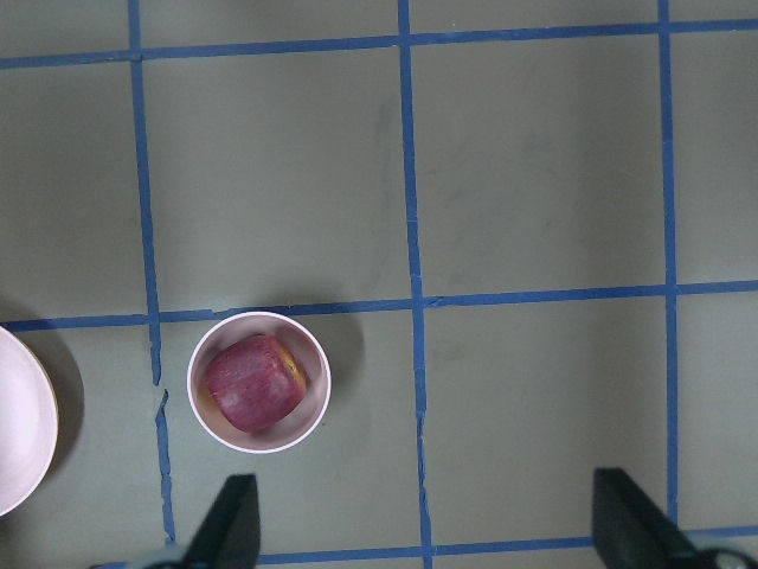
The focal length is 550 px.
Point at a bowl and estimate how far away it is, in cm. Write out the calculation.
Pixel: (288, 432)
Endpoints: (187, 382), (331, 382)
Size in the image = 331 − 187 = 144 px
Real size ≈ 11.9 cm
Distance from the camera = focal length × real size ÷ size in the image = 550 × 11.9 ÷ 144 = 45.5 cm
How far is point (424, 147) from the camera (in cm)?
49.9
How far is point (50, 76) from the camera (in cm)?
49.1
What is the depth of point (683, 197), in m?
0.504
